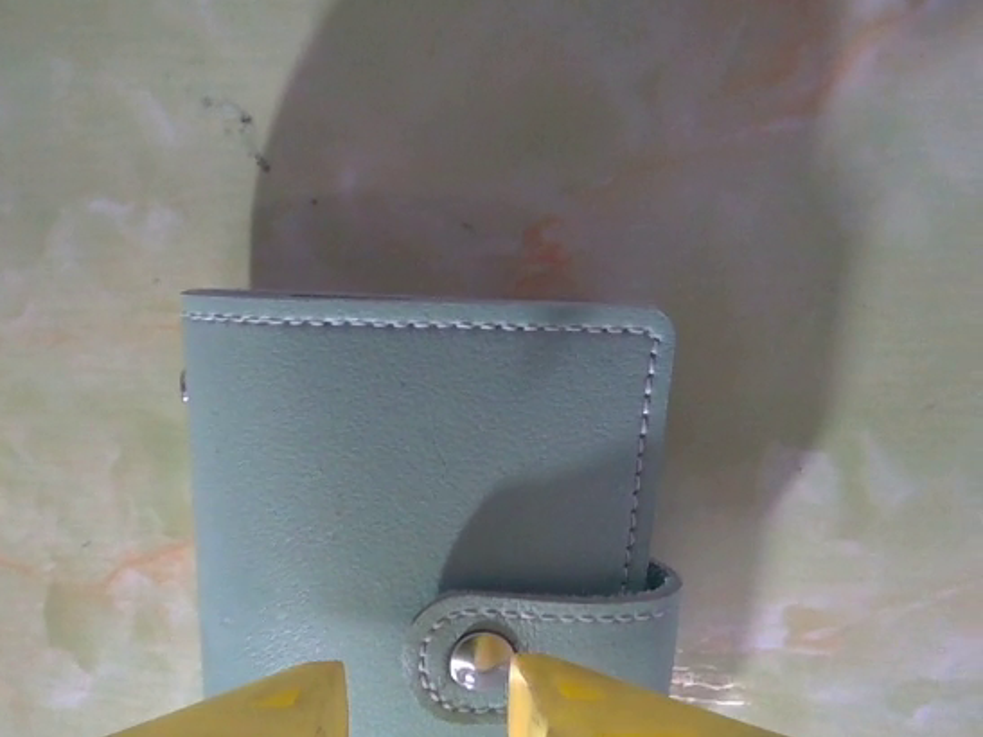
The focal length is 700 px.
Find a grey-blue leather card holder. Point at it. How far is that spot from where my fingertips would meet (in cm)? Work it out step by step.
Where the fingertips would meet: at (427, 692), depth ≈ 9.3 cm
Grey-blue leather card holder: at (428, 471), depth ≈ 10.2 cm
Forward = object depth - fingertip depth = 10.2 - 9.3 = 0.9 cm
Right of the fingertips ≈ 0.0 cm
Down from the fingertips ≈ -2.9 cm
Total distance = sqrt(forward^2 + right^2 + down^2) = sqrt(0.9^2 + 0.0^2 + (-2.9)^2) = 3.0 cm
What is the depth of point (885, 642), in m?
0.118
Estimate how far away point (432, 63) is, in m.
0.111
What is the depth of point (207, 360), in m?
0.106
